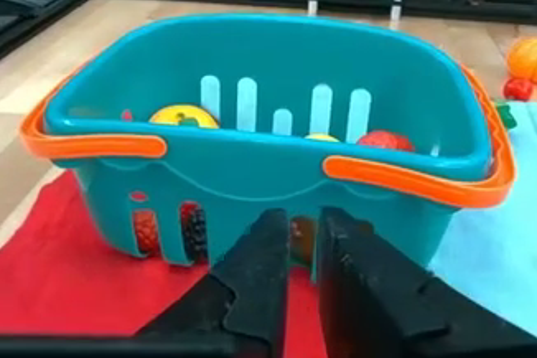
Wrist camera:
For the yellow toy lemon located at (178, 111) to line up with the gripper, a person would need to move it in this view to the right.
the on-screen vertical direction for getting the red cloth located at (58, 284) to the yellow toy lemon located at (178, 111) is up
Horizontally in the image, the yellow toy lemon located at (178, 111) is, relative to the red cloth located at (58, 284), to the right.
